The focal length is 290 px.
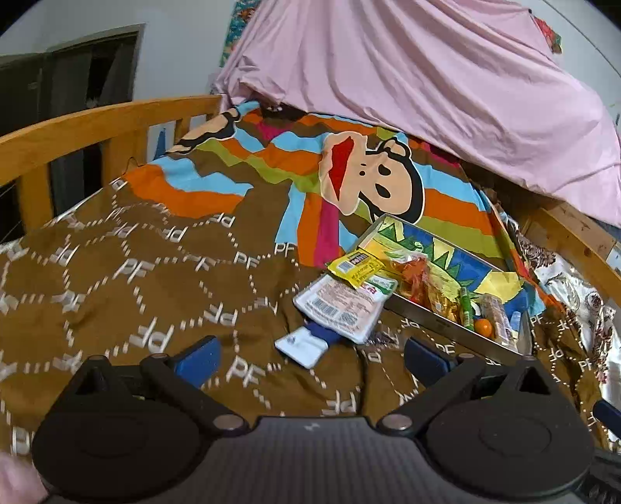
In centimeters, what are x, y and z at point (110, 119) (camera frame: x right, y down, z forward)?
(-32.7, -24.3, 33.2)

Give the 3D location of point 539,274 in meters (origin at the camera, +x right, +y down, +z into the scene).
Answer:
(0.599, 0.014, 0.588)

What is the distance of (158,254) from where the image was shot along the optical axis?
264mm

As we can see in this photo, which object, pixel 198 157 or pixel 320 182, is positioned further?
pixel 320 182

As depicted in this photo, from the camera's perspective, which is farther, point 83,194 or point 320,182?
point 83,194

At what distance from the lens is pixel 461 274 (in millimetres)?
555

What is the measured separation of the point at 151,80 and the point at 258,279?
4.315ft

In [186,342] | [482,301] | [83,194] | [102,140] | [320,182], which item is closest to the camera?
[186,342]

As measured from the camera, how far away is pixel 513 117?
2.106 ft

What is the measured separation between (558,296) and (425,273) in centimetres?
39.2

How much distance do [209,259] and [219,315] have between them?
7.8 cm

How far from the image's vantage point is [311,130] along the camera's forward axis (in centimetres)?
73.5

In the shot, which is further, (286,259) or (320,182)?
(320,182)

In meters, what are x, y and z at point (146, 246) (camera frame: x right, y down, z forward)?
(-0.174, -0.024, 0.265)

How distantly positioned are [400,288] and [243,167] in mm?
360

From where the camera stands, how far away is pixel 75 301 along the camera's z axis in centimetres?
19.8

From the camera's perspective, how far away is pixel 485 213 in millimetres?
712

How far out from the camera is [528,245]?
2.241ft

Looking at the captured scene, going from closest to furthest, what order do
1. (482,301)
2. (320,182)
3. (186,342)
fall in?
(186,342), (482,301), (320,182)

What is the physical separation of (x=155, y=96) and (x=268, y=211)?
3.771ft

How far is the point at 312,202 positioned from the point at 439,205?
0.357 meters

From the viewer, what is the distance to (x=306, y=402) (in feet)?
0.828

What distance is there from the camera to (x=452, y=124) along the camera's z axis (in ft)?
2.430
